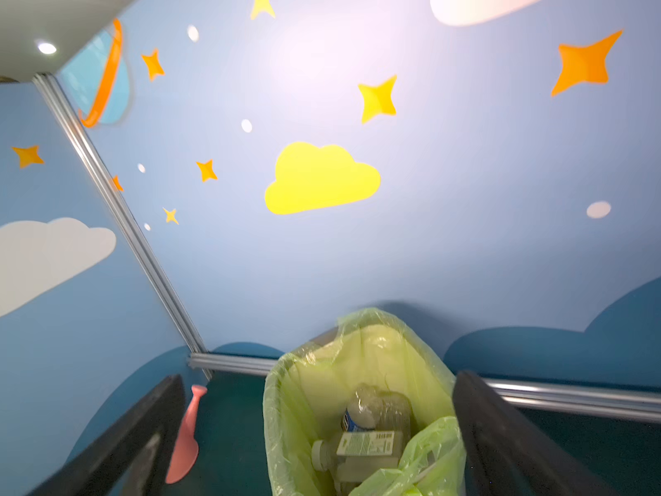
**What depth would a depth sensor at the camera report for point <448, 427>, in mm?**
326

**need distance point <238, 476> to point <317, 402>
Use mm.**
315

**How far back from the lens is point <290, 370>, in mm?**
487

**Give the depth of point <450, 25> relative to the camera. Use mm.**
358

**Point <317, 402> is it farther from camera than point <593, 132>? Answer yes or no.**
Yes.

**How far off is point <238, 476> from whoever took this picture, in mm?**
658

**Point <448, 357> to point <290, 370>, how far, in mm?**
354

